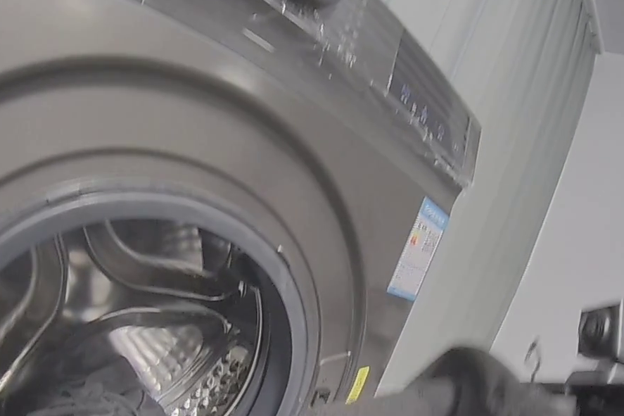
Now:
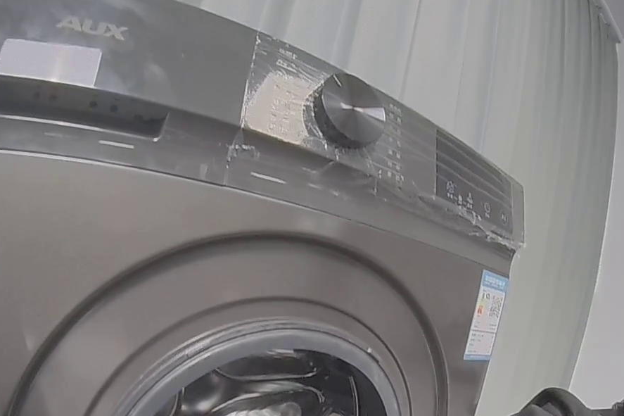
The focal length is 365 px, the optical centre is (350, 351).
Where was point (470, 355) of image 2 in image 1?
[394, 288]
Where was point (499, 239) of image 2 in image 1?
[448, 168]
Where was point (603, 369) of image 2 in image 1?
[517, 356]
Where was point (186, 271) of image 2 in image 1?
[71, 95]
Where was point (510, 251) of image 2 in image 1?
[456, 187]
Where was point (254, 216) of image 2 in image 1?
[168, 46]
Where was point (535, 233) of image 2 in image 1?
[475, 209]
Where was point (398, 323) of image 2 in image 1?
[319, 228]
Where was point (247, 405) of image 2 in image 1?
[141, 320]
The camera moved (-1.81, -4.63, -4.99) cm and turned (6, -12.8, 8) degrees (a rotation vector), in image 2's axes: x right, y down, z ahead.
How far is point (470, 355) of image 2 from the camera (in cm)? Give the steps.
Same point in image 1: (394, 288)
Lens distortion: small
Corrected for the turn = (394, 288) rotated by (-6, 12.8, -8) degrees = (472, 313)
Parallax in y = 313 - 355 = -42 px
Pixels from centre = 313 - 351 = -38 px
Depth = (focal length * move down - pixels from centre * move ahead) / parallax = (365 * (-4.63) - (-38) * (-4.99)) / (-42) = (-1689.95 - 189.62) / (-42) = -1879.57 / (-42) = 44.8 cm
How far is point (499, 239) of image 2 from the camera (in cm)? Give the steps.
Same point in image 1: (448, 168)
Lens distortion: too large to triangulate
Estimated depth ~ 40.4 cm
